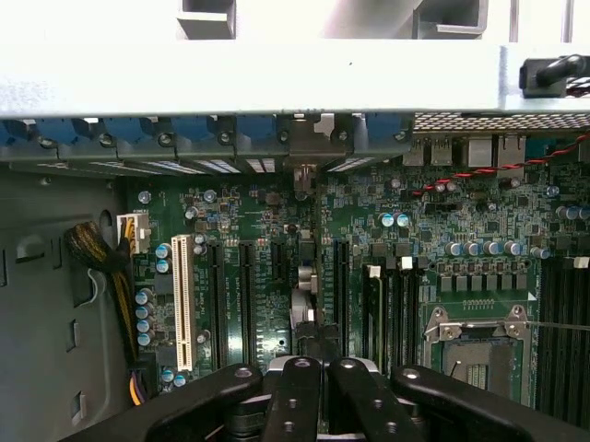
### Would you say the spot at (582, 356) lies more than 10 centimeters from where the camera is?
yep

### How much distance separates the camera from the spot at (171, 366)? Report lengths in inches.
Its depth is about 9.2 inches.

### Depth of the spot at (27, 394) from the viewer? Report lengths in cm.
The depth is 14.5 centimeters.

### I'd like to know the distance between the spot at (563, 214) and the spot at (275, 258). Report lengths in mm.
The distance is about 195 millimeters.

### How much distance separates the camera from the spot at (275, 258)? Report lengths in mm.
Close to 228 millimeters.

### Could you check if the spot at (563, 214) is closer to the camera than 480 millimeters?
yep

